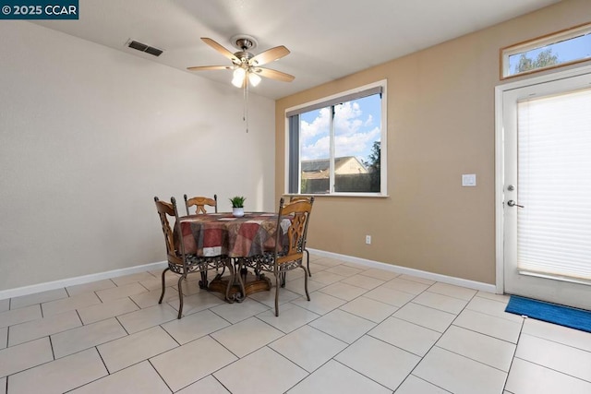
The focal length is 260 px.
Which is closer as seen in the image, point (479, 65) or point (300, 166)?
point (479, 65)

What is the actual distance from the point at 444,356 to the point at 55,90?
13.8 feet

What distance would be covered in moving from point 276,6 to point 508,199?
2866 mm

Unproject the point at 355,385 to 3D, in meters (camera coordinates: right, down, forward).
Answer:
(0.31, 1.00, 1.40)

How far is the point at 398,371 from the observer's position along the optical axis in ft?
4.97

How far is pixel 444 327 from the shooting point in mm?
2012

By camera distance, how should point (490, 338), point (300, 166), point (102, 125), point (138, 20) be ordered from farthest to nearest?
point (300, 166) > point (102, 125) > point (138, 20) > point (490, 338)

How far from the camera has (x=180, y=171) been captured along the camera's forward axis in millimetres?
3723

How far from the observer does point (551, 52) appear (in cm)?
240

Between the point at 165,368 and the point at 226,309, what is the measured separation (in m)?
0.80

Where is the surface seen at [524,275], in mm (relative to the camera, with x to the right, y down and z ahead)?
(2184, 750, 2531)

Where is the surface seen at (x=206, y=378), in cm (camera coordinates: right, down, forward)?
(-48, 99, 144)

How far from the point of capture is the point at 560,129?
7.75 feet

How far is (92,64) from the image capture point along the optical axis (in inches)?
118

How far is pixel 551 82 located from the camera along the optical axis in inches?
93.2

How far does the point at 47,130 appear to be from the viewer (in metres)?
2.74

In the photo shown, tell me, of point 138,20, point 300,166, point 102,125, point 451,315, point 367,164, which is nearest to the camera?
point 451,315

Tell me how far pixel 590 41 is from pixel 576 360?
2517mm

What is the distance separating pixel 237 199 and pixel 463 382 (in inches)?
88.3

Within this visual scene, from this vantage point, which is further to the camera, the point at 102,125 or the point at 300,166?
the point at 300,166

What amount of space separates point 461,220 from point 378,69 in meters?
2.17

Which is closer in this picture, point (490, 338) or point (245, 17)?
point (490, 338)

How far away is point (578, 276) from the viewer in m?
2.29
